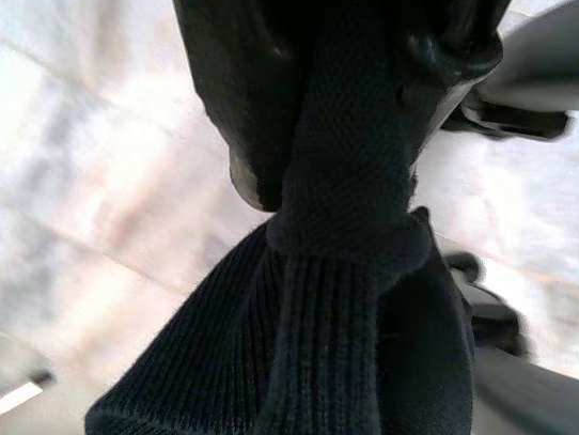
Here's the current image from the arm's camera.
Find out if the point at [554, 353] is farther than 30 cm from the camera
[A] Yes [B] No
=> [A]
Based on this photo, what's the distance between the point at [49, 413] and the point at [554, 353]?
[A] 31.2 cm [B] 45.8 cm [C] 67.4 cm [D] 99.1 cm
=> [D]
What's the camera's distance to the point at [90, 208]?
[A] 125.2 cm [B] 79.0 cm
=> [B]
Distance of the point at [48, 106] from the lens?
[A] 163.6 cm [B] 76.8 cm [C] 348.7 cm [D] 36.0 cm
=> [B]
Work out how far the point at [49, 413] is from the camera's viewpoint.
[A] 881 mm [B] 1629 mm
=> [A]
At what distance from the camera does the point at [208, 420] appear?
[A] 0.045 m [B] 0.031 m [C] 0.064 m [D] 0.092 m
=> [C]
